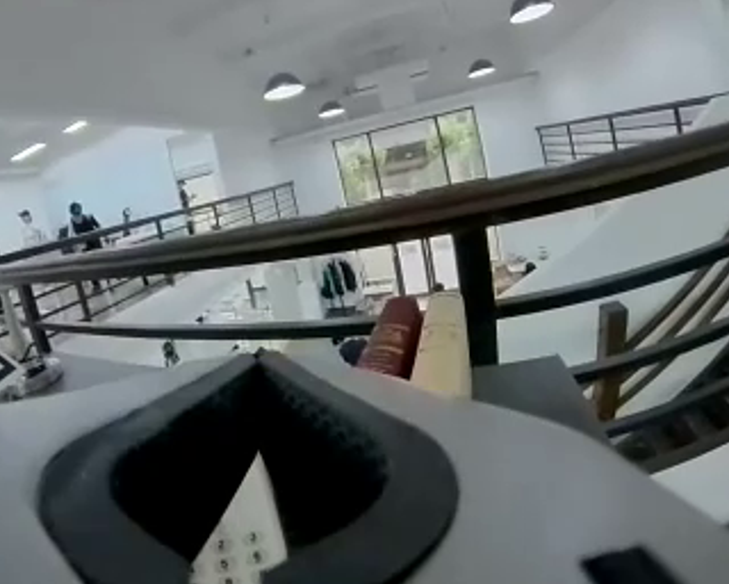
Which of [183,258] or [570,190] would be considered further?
[183,258]

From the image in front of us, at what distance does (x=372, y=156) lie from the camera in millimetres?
7524

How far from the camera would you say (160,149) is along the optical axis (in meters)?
5.23

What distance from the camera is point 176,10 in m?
2.76

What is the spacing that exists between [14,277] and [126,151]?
6.19m

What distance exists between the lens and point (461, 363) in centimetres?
36.7

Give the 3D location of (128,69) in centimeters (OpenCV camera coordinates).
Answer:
(-279.8, -262.6, 290.7)

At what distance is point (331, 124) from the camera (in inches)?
277.23

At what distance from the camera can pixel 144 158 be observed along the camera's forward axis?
5.29 m

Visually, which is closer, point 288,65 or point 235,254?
point 235,254

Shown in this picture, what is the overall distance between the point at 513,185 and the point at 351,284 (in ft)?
26.78

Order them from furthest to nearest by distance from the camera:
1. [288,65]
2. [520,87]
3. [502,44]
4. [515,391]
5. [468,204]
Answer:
1. [520,87]
2. [502,44]
3. [288,65]
4. [468,204]
5. [515,391]

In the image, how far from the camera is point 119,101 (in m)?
2.94

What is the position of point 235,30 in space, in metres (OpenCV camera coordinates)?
(-1.628, -3.586, 3.617)

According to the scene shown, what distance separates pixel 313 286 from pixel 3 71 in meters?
7.88

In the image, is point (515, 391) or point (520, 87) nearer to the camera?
point (515, 391)

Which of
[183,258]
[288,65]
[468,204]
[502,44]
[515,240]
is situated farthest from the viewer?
[515,240]

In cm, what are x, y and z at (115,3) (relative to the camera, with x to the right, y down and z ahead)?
(-263.1, -310.8, 220.8)

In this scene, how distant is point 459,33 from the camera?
5.32 m

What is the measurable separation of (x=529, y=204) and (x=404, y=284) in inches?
316.00

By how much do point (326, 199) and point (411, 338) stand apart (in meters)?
7.91

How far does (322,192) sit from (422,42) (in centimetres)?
399.1

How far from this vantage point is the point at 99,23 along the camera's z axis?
225.1 cm
